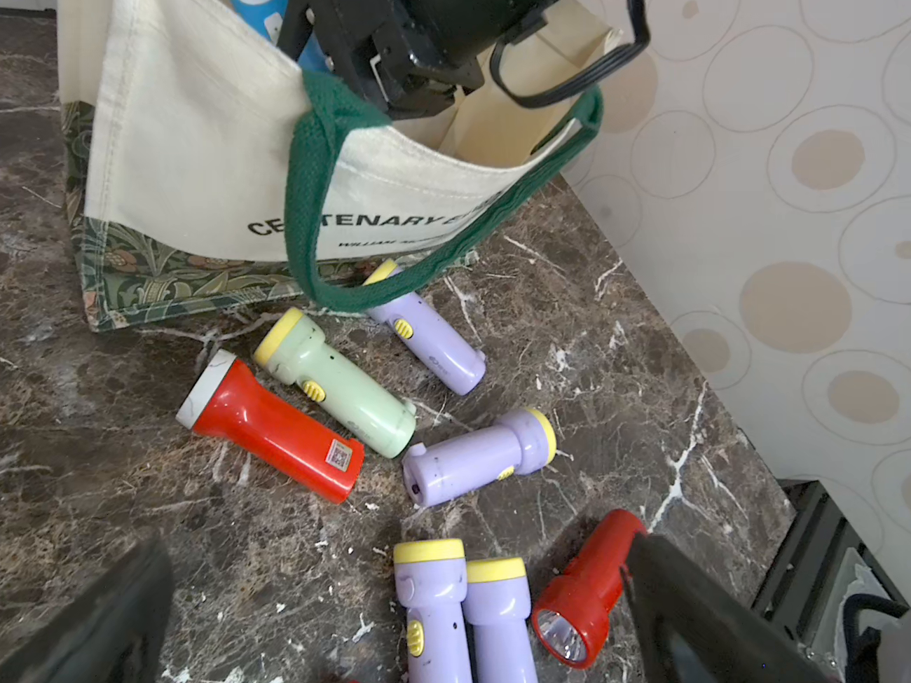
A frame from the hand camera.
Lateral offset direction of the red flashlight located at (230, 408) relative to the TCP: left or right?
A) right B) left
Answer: B
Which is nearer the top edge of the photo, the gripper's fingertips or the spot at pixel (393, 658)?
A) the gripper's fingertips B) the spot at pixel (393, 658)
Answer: A
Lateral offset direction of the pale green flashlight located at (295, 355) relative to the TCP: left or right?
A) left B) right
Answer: A
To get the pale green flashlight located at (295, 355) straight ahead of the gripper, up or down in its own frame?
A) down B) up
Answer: A
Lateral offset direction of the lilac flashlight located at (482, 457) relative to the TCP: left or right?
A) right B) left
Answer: A
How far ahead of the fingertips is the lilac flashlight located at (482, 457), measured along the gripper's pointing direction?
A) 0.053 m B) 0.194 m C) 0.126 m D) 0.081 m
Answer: B
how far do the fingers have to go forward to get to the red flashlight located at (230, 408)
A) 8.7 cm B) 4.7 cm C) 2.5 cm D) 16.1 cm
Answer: D
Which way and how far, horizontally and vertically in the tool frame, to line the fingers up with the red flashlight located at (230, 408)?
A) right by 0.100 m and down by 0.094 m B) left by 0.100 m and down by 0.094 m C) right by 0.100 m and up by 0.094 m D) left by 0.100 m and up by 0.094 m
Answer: B
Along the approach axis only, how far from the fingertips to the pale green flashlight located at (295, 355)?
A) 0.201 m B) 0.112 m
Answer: A
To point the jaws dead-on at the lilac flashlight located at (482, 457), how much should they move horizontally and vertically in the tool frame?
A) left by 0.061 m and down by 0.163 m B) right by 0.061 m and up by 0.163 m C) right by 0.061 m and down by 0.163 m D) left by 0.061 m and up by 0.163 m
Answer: C
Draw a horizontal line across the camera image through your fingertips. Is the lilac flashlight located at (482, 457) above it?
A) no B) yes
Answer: B
